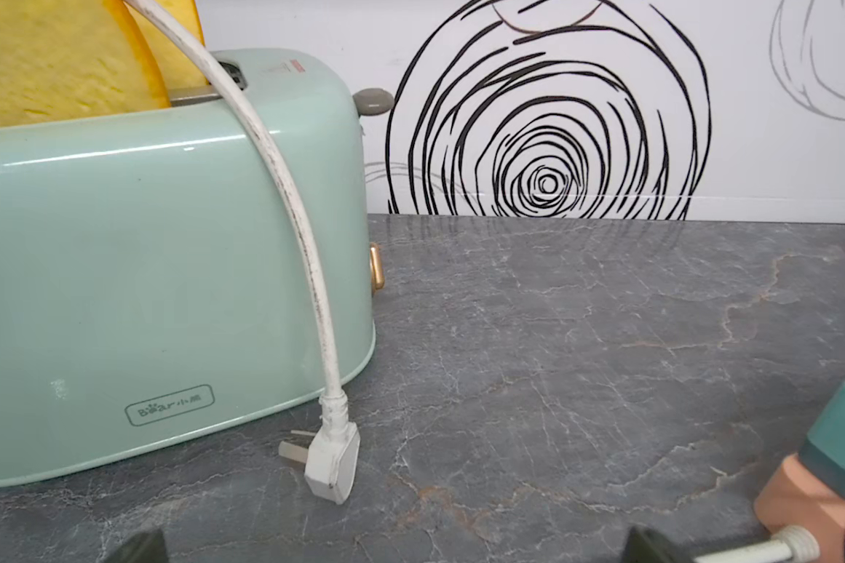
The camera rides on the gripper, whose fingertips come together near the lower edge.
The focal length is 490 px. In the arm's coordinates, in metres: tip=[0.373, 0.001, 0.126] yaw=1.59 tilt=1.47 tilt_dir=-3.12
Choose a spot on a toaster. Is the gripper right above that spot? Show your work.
Toaster: at (59, 276)
Spot straight below the gripper: below the picture
Offset right in the picture: about -0.127 m
Offset up in the picture: about 0.105 m
Picture right, in the arm's axes = (cos(yaw), sin(yaw)) = (cos(1.59), sin(1.59)) = (-0.019, 1.000)
Picture up, in the arm's axes = (-sin(yaw), cos(yaw)) = (-1.000, -0.019)
Move = offset right * picture right + offset up * picture up = -0.127 * (-0.019, 1.000) + 0.105 * (-1.000, -0.019) = (-0.103, -0.129) m
Target = tip + move = (0.373, 0.001) + (-0.103, -0.129) = (0.270, -0.128) m
Distance to move = sqrt((-0.103)^2 + (-0.129)^2) = 0.165 m
Lined up (within 0.02 m)? 0.165 >= 0.02, so no
